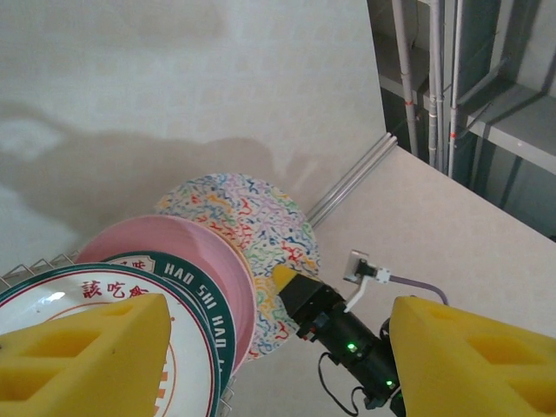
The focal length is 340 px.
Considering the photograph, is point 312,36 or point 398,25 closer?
point 312,36

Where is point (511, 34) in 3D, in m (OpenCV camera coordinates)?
(1.797, -1.323, 2.580)

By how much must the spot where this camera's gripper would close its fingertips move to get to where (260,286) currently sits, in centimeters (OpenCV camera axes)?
(-2.3, 7.7, 36.2)

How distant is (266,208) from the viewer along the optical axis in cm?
46.9

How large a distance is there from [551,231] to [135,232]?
14.479ft

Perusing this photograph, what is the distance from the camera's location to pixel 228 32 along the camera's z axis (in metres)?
0.463

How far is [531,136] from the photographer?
2703mm

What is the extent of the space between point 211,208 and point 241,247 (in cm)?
6.6

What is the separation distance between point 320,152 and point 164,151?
1.215 ft

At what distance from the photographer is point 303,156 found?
74.6cm

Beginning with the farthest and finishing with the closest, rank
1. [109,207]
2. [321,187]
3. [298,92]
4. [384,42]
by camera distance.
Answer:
[384,42] → [321,187] → [298,92] → [109,207]

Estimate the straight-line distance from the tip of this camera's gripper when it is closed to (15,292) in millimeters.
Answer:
222

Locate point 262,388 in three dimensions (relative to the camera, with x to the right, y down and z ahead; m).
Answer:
(-0.034, 0.436, 0.811)

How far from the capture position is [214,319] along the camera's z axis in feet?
1.123

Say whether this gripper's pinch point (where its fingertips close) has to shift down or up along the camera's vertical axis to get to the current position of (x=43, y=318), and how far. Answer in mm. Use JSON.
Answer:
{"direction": "down", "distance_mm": 49}

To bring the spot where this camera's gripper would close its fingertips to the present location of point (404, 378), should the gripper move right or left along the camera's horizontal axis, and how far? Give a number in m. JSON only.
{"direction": "right", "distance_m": 0.032}

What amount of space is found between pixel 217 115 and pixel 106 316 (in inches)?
19.48

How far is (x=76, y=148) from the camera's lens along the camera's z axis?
1.439 feet

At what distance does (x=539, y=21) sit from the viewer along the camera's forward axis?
7.726ft

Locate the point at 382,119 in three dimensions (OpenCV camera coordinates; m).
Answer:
(0.265, -0.219, 0.849)

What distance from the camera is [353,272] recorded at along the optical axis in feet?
1.417

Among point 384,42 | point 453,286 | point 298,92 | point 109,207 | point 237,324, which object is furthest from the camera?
point 384,42

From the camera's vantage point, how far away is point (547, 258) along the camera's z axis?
688 millimetres

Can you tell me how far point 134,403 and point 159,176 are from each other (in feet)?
1.651

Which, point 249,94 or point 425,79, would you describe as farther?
point 425,79

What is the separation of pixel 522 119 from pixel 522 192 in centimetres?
106.1

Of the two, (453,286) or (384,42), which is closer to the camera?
(453,286)
